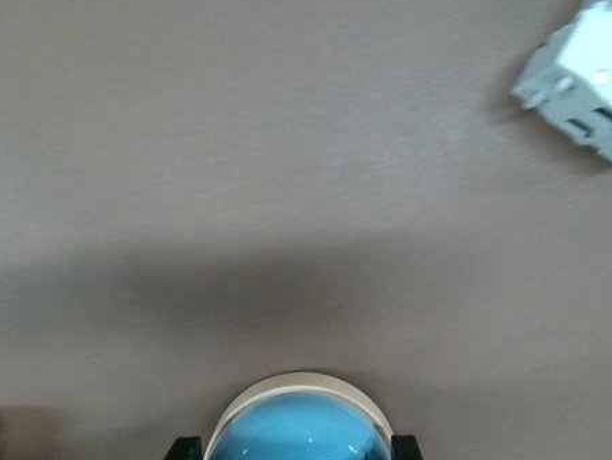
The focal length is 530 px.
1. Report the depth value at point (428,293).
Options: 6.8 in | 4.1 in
6.8 in
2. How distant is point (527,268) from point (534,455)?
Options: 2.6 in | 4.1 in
2.6 in
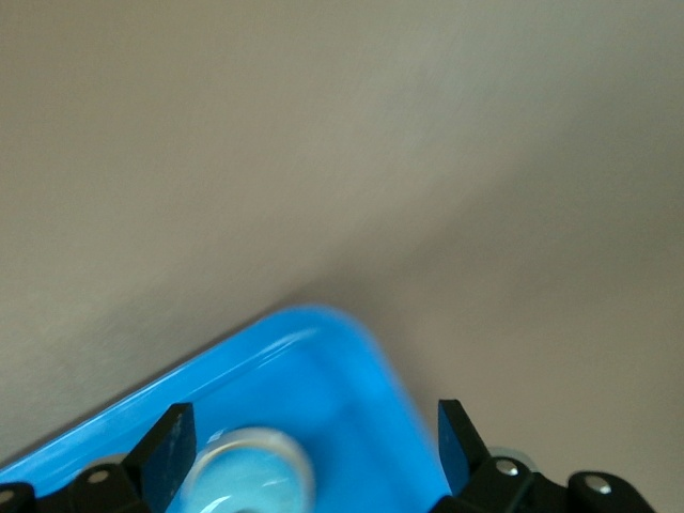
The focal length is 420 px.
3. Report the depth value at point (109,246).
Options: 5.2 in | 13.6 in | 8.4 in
8.4 in
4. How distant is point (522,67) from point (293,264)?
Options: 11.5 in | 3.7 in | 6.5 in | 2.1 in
6.5 in
